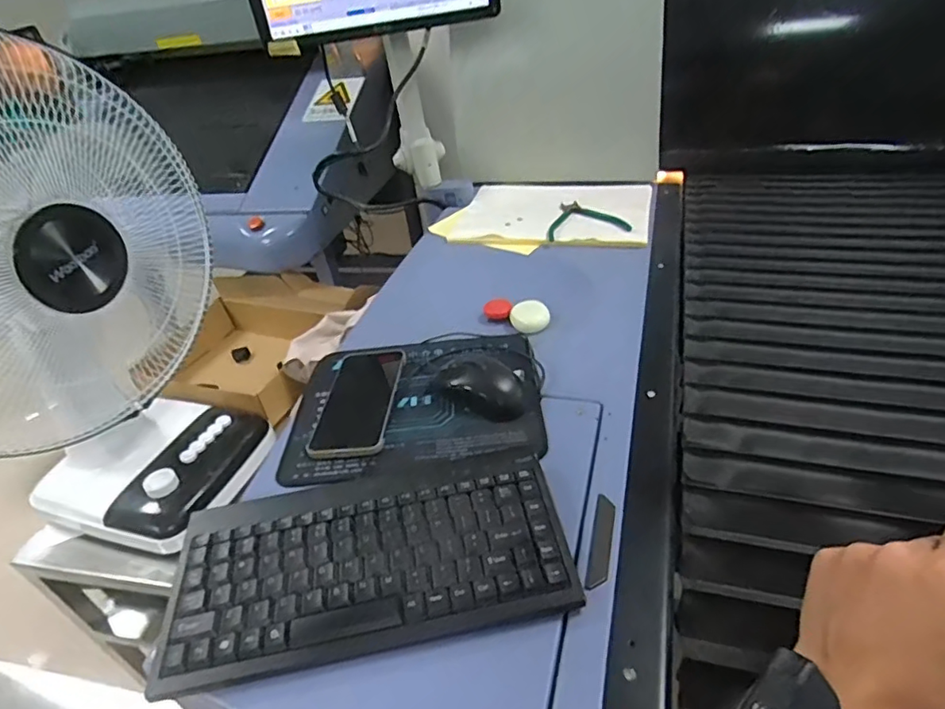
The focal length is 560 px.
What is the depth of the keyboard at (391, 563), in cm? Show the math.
Opposite edges: (147, 677), (580, 580)
Real size: about 33.8 cm
Size in pixels = sqrt((580 - 147)^2 + (677 - 580)^2) = 444 px
Depth = focal length * real size / size in pixels = 560 * 33.8 / 444 = 42.6 cm
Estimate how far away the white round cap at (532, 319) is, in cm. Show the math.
Opposite edges: (508, 317), (551, 317)
Real size: about 5.5 cm
Size in pixels = 551 - 508 = 43 px
Depth = focal length * real size / size in pixels = 560 * 5.5 / 43 = 71.6 cm
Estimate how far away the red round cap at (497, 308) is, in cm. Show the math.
Opposite edges: (482, 309), (511, 309)
Real size: about 4.0 cm
Size in pixels = 511 - 482 = 29 px
Depth = focal length * real size / size in pixels = 560 * 4.0 / 29 = 77.2 cm
